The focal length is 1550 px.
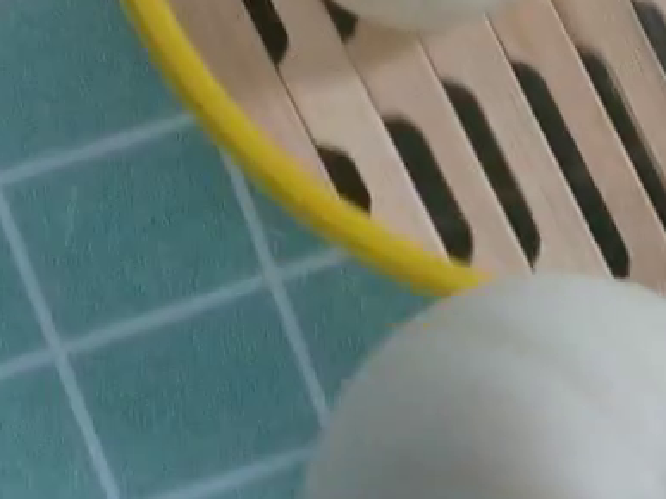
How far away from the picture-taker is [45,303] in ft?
1.11

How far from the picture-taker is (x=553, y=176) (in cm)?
30.6

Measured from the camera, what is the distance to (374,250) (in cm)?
27.1

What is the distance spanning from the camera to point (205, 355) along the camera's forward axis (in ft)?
1.10

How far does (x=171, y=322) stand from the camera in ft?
1.10

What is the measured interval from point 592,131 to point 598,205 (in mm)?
15

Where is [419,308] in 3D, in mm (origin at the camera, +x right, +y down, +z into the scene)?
(18, 13, 332)

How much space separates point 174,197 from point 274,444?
0.187ft

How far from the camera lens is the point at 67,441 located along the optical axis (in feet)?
1.10

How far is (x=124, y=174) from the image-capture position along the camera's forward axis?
0.34m

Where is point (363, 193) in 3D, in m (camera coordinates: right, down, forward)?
(0.006, -0.011, 0.311)

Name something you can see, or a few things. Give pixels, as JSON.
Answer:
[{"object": "pale cream pleated bun", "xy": [541, 453]}]

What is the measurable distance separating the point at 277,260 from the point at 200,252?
0.054 feet

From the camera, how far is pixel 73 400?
33.7 centimetres
